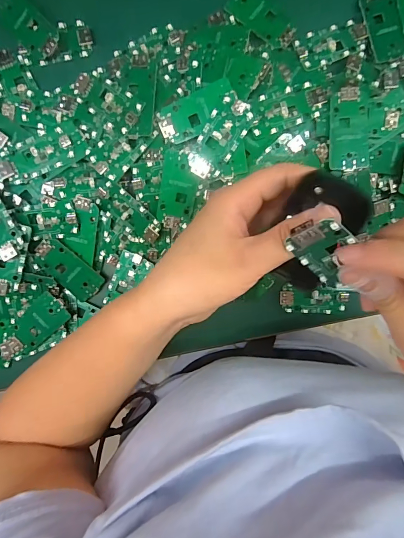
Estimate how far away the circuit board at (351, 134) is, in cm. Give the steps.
Edges: (348, 85), (348, 172)
Physical size ~ 7.1 cm
Apparent size = 172 - 85 = 87 px
Focal length ~ 350 px
Depth = focal length * physical size / apparent size = 350 * 7.1 / 87 = 28.6 cm
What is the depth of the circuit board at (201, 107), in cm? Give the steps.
Edges: (160, 132), (234, 93)
Physical size ~ 6.6 cm
Apparent size = sqrt((234 - 160)**2 + (132 - 93)**2) = 84 px
Depth = focal length * physical size / apparent size = 350 * 6.6 / 84 = 27.5 cm
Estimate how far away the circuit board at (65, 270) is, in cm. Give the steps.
Edges: (38, 244), (96, 293)
Physical size ~ 6.8 cm
Apparent size = sqrt((96 - 38)**2 + (293 - 244)**2) = 76 px
Depth = focal length * physical size / apparent size = 350 * 6.8 / 76 = 31.3 cm
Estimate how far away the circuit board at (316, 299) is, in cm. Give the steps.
Edges: (279, 297), (349, 301)
Physical size ~ 6.6 cm
Apparent size = sqrt((349 - 279)**2 + (301 - 297)**2) = 70 px
Depth = focal length * physical size / apparent size = 350 * 6.6 / 70 = 33.0 cm
